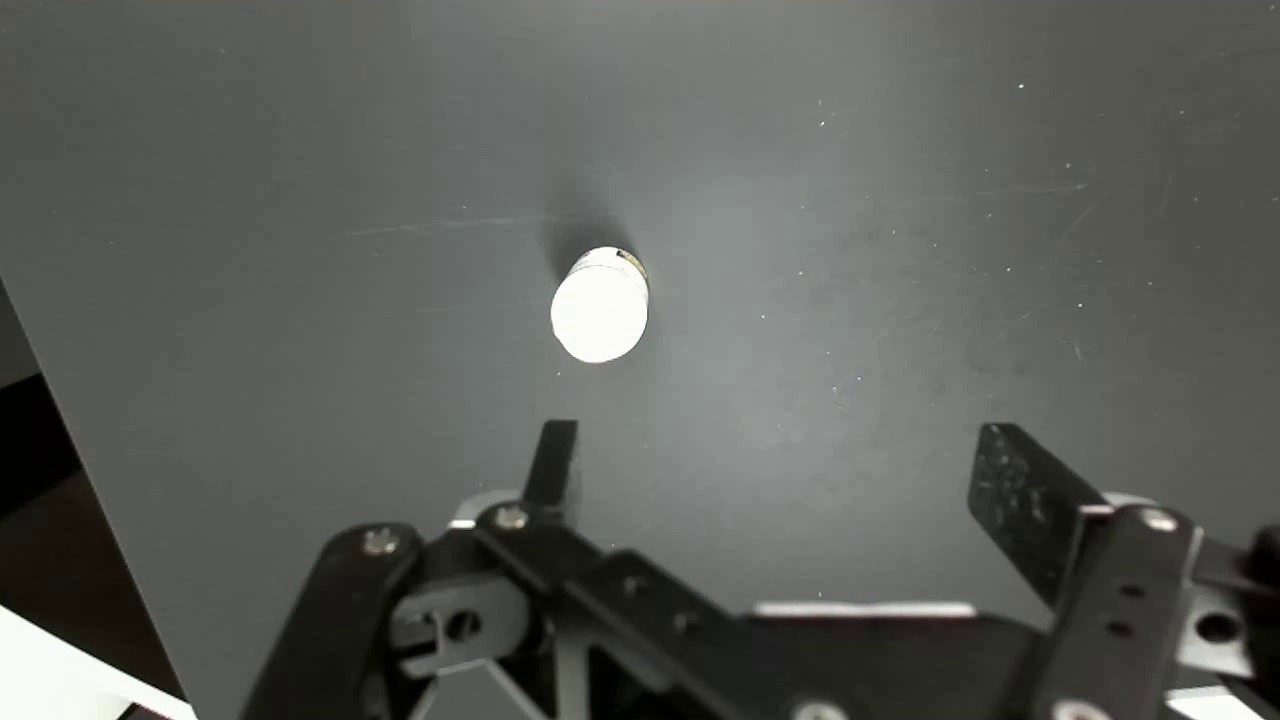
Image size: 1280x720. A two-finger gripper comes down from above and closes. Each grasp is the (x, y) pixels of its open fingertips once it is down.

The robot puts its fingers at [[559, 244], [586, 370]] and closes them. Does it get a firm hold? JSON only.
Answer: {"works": true}

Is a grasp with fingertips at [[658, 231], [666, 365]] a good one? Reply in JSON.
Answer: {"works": false, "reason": "slips"}

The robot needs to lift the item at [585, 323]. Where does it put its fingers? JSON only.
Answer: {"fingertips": [[542, 287], [661, 324]]}

